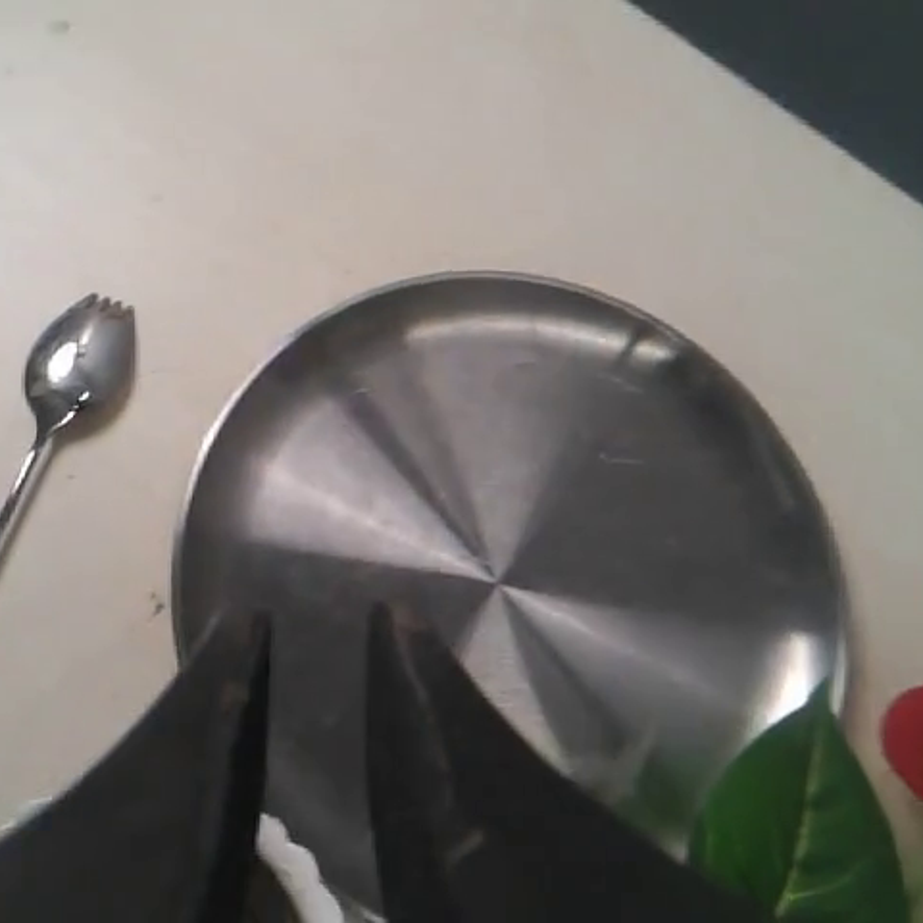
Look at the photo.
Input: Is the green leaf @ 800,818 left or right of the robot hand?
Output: right
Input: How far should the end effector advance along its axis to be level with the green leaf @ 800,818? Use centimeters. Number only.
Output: 13.9
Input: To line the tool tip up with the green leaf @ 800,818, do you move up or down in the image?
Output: down
